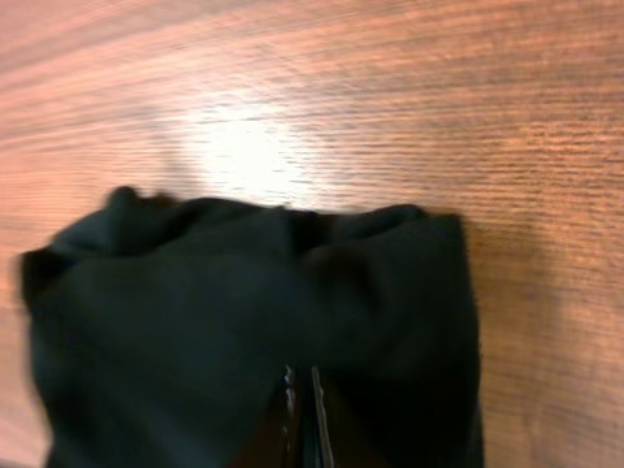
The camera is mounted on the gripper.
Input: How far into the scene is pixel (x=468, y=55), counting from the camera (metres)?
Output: 0.126
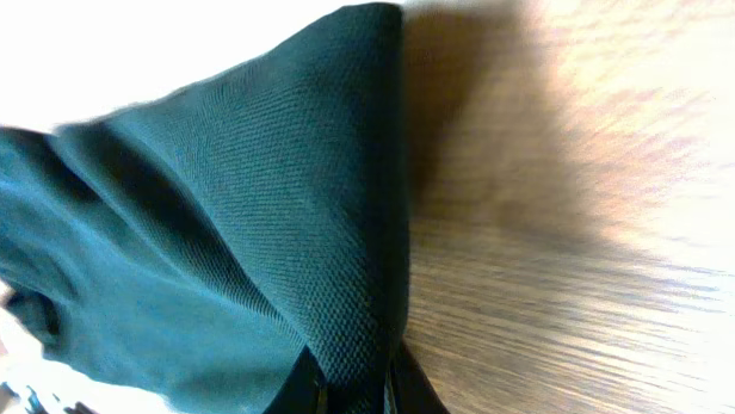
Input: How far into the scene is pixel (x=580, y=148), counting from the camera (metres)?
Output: 0.075
